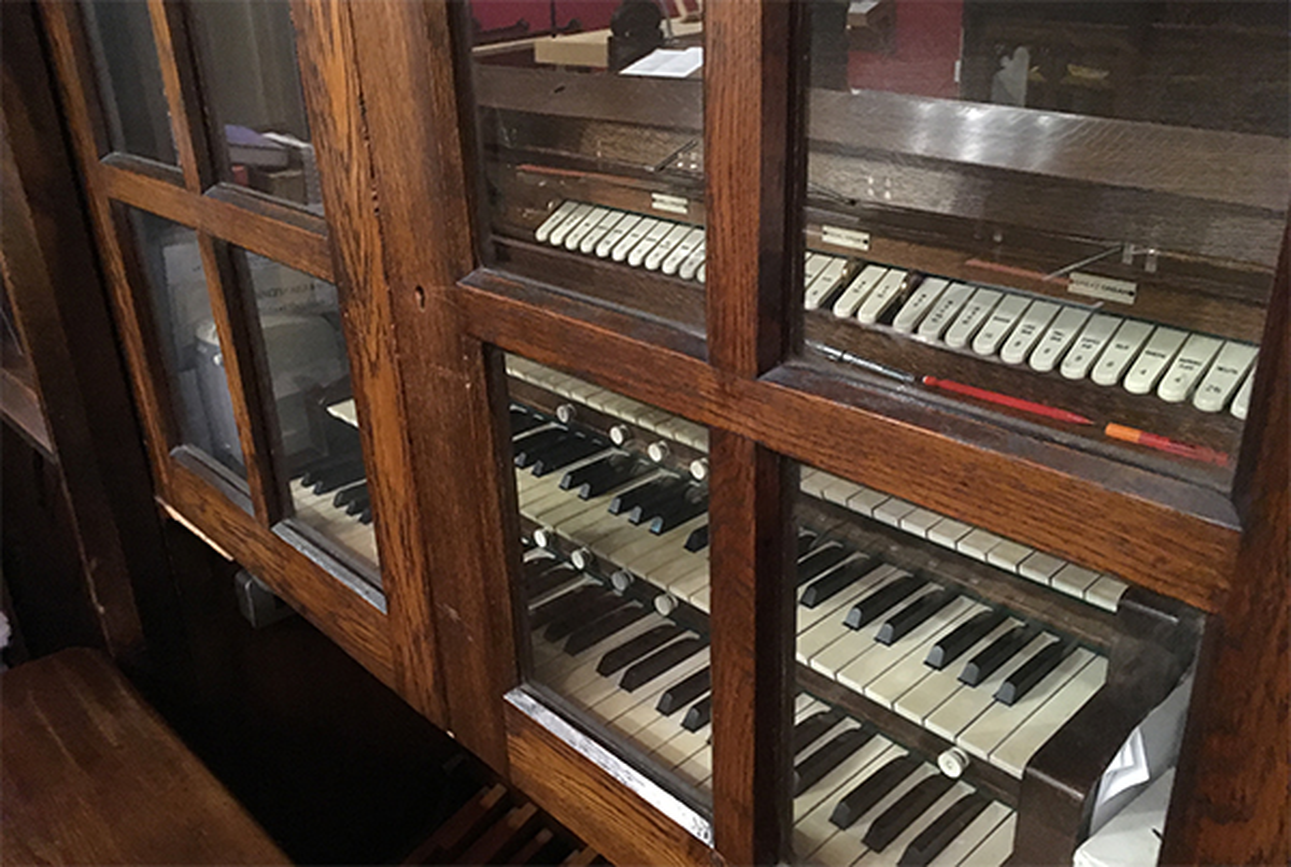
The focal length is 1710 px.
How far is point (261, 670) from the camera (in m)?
1.83
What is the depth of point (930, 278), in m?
0.99
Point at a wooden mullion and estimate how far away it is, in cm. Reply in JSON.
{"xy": [244, 375], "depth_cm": 135.6}
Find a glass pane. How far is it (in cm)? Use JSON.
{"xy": [616, 566], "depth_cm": 124.2}
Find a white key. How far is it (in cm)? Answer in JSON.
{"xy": [1018, 708], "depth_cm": 101.4}
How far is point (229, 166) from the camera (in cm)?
127.7
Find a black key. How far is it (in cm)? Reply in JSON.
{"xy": [906, 812], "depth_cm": 105.9}
